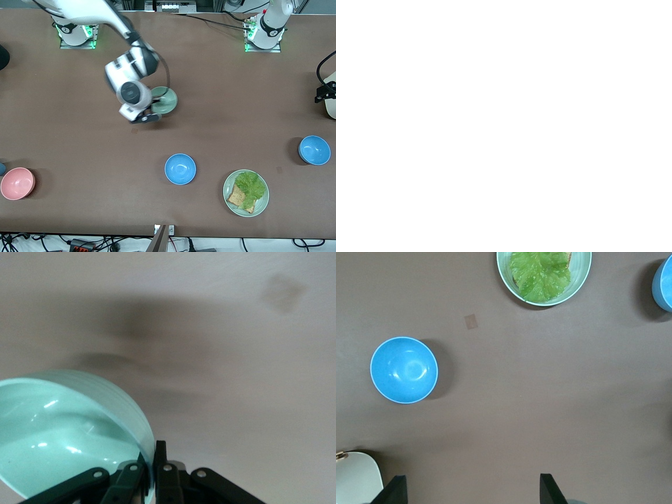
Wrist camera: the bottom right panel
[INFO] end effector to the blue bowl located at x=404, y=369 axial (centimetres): 33.7
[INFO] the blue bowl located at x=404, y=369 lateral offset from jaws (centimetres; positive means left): 17.4
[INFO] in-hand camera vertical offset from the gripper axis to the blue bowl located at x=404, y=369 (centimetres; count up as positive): 8.6
